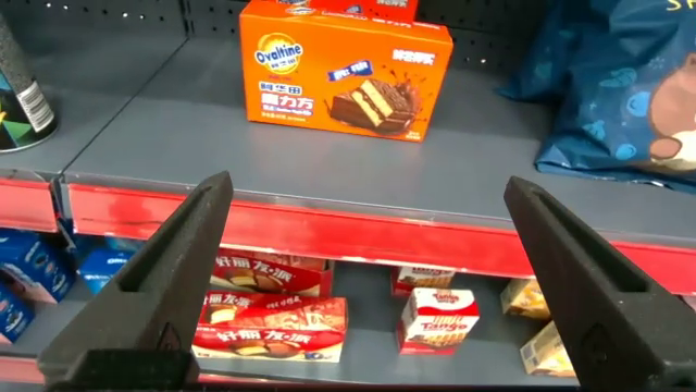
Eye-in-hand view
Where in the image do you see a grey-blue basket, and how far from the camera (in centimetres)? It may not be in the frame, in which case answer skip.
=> skip
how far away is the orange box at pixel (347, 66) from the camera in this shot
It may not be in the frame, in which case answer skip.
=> 33.6 cm
